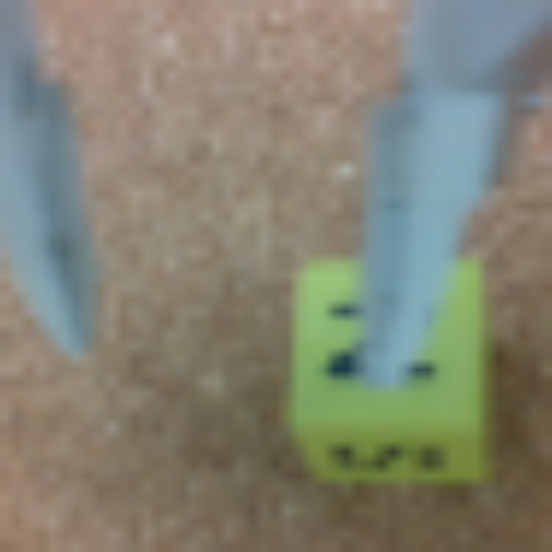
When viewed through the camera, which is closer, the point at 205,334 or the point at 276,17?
the point at 205,334

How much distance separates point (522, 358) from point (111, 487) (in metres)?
0.089

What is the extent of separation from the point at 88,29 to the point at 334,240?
0.293 feet

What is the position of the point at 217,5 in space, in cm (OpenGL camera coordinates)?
(-1.4, 6.6, -30.5)

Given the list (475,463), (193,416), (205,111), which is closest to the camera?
(475,463)

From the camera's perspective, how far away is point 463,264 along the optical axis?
226mm

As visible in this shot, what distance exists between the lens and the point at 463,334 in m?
0.221

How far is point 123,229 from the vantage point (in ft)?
0.925

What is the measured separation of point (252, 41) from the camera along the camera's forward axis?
0.299 metres

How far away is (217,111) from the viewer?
0.292 m

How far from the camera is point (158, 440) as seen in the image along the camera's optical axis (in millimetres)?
258

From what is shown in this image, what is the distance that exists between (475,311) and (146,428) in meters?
0.078

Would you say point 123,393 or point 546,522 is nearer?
point 546,522

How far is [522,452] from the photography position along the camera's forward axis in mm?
244

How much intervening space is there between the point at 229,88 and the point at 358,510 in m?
0.108

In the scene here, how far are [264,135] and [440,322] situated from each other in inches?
3.24

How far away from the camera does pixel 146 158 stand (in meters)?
0.290

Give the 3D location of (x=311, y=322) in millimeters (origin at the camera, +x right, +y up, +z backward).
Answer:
(6, -9, -228)

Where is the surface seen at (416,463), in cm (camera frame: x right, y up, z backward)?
(2.7, -3.6, -23.4)

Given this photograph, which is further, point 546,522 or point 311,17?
point 311,17

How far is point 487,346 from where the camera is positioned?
0.255 m

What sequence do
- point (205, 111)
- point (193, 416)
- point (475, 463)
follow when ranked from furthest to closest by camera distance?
point (205, 111), point (193, 416), point (475, 463)

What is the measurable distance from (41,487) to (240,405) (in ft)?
0.148
